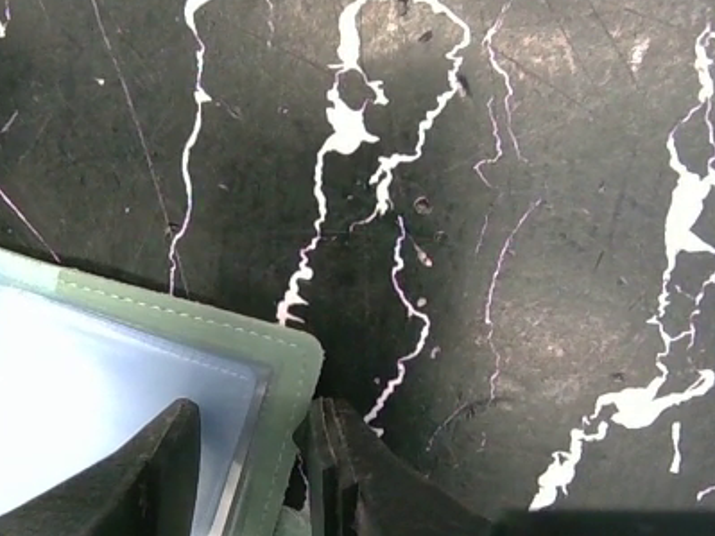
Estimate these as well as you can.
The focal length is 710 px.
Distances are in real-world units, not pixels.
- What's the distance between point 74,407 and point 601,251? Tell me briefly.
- The distance of point 74,407 from point 601,251 is about 0.116 m.
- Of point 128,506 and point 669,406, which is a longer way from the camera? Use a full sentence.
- Between point 128,506 and point 669,406, the object deeper in the scene is point 669,406.
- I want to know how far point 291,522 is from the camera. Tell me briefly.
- The camera is separated from point 291,522 by 0.157 m.
